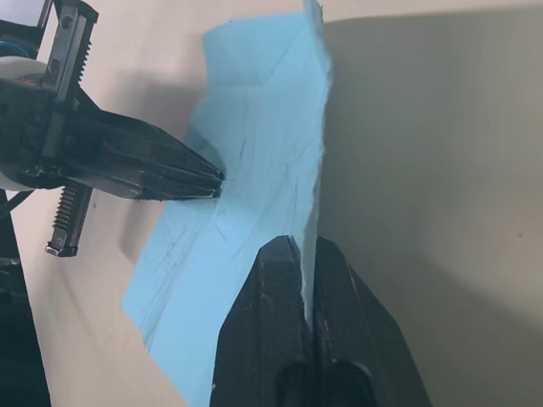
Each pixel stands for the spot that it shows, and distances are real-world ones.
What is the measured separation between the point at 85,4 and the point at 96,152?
0.201 feet

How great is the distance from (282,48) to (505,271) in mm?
100

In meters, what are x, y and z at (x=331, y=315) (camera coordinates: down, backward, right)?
(0.019, -0.064, 0.010)

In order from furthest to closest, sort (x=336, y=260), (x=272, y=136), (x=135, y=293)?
(x=135, y=293), (x=272, y=136), (x=336, y=260)

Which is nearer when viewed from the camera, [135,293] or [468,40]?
[468,40]

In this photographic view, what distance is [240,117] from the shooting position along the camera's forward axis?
146 millimetres

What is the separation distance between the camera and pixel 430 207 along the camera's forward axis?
8.8cm

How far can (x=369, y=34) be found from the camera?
10.9 centimetres

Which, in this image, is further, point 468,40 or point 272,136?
point 272,136

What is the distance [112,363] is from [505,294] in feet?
0.57

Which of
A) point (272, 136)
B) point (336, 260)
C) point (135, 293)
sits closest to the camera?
point (336, 260)

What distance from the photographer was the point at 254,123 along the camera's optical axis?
136 millimetres

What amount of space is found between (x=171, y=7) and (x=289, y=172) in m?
0.18

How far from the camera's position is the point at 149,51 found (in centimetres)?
24.8

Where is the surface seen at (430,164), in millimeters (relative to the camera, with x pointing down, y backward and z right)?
(-9, -90, 38)

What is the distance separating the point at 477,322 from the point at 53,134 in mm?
165

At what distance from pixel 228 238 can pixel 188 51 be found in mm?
122

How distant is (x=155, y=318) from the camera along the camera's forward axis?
157 millimetres

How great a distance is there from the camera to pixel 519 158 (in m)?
0.08

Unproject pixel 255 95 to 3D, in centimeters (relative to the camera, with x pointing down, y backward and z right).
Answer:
(-4.1, -14.1, -0.6)

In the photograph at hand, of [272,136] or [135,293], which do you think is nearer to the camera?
[272,136]

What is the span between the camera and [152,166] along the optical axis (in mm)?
148

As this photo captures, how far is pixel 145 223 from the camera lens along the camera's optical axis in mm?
188
